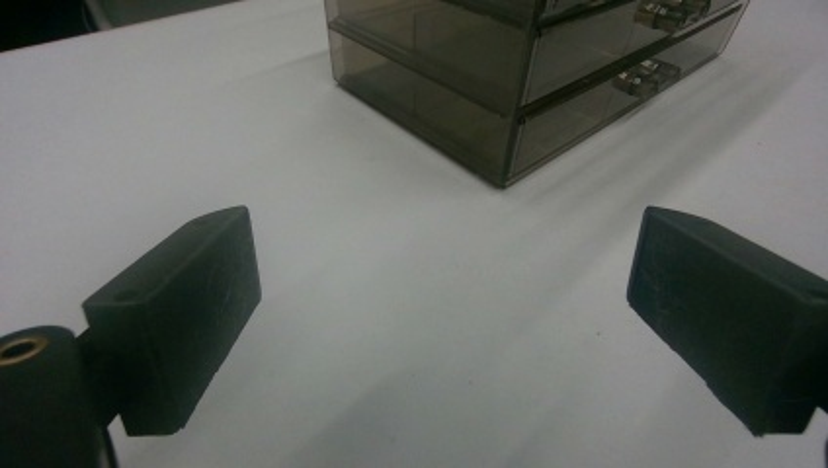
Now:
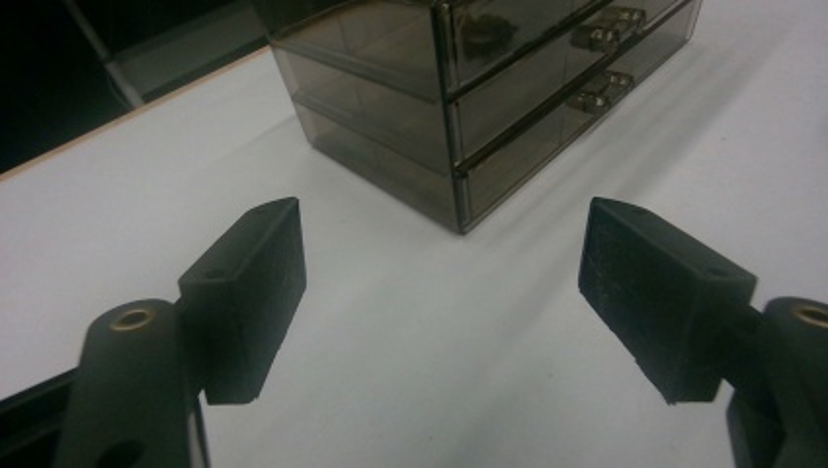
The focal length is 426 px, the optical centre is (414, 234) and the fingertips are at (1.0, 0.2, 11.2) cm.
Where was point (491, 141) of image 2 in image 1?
[556, 90]
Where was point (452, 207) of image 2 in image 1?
[500, 155]
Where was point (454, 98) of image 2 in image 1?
[541, 26]
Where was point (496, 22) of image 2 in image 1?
out of view
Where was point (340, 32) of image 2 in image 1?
out of view
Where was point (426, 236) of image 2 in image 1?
[461, 187]
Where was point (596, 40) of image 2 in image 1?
[661, 16]
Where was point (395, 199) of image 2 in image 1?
[426, 149]
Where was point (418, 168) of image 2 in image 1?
[472, 108]
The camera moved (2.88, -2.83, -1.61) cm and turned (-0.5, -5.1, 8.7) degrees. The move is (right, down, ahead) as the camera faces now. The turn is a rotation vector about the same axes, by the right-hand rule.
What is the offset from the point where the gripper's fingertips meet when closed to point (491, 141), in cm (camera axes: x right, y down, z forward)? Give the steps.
In image 1: (556, 90)
Lens distortion: small
With the camera's turn undone = (556, 90) rotated by (0.5, 5.1, -8.7) degrees = (575, 58)
Disparity in x = 575 - 491 = 84 px
Pixels from centre = 575 - 414 = 161 px
Depth = (focal length * move right - pixels from centre * move ahead) / disparity = (426 * 2.88 - 161 * (-1.61)) / 84 = (1226.88 - (-259.21)) / 84 = 1486.09 / 84 = 17.7 cm
Right of the camera = (x - centre x) * depth / focal length = (491 - 414) * 17.7 / 426 = 3.2 cm
Down from the camera = (y - centre y) * depth / focal length = (141 - 234) * 17.7 / 426 = -3.9 cm
Offset = (right, down, depth) - fingertips = (3.2, -3.9, 17.7) - (1.0, 0.2, 11.2) = (2.2, -4.1, 6.5) cm
Would the fingertips close on that exact spot? no
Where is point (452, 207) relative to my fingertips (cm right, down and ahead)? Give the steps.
In image 1: (500, 155)
Lens distortion: small
With the camera's turn undone = (500, 155) rotated by (0.5, 5.1, -8.7) degrees = (527, 134)
Disparity in x = 527 - 452 = 75 px
Pixels from centre = 527 - 414 = 113 px
Depth = (focal length * move right - pixels from centre * move ahead) / disparity = (426 * 2.88 - 113 * (-1.61)) / 75 = (1226.88 - (-181.93)) / 75 = 1408.81 / 75 = 18.8 cm
Right of the camera = (x - centre x) * depth / focal length = (452 - 414) * 18.8 / 426 = 1.7 cm
Down from the camera = (y - centre y) * depth / focal length = (207 - 234) * 18.8 / 426 = -1.2 cm
Offset = (right, down, depth) - fingertips = (1.7, -1.2, 18.8) - (1.0, 0.2, 11.2) = (0.7, -1.4, 7.6) cm
Would the fingertips close on that exact spot? no
